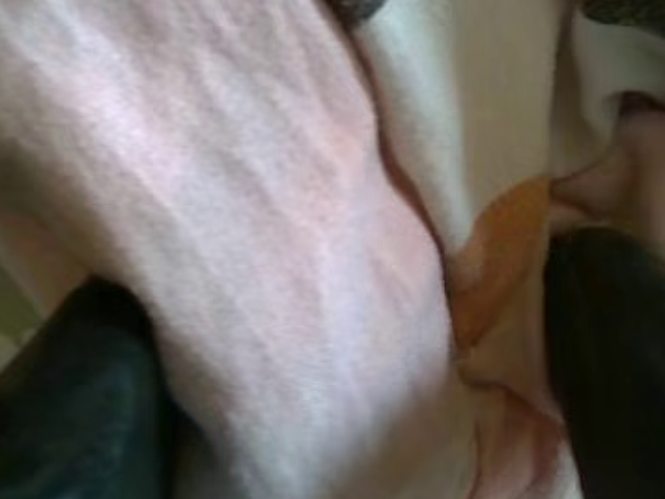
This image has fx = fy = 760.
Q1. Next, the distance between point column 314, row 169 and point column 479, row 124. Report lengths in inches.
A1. 0.9 in

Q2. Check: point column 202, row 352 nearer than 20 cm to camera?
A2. yes

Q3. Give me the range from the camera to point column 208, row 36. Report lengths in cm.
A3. 6.5 cm

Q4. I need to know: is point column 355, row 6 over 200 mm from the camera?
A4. no

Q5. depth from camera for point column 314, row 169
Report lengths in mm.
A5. 69 mm

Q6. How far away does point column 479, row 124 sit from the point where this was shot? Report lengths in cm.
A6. 8.2 cm

